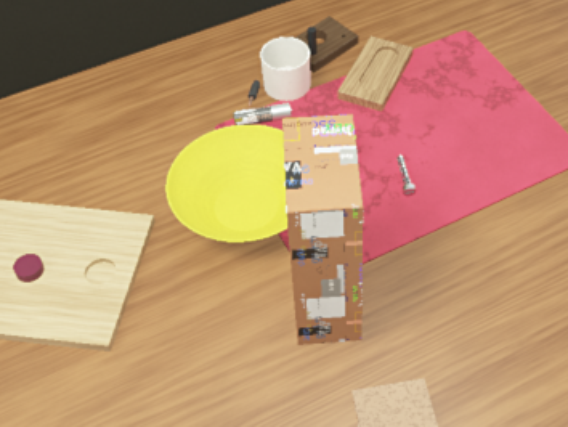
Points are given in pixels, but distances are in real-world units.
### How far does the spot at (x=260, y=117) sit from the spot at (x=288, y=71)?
approx. 6.2 centimeters

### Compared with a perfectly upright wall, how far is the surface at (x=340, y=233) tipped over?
approx. 0 deg

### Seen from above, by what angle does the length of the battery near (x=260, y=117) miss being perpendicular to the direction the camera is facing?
approx. 10 deg

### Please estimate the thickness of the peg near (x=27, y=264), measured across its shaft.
approx. 2.8 centimeters

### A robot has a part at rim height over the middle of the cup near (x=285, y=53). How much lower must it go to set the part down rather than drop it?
approx. 4.7 centimeters

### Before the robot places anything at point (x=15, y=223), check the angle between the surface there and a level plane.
approx. 0 deg

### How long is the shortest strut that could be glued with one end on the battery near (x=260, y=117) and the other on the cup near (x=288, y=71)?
approx. 1.6 centimeters

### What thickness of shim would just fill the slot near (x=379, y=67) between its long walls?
approx. 2.8 centimeters

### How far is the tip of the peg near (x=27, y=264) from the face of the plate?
approx. 1.0 centimeters

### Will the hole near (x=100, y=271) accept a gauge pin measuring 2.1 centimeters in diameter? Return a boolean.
true

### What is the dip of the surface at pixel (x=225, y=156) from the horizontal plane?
approx. 43 deg

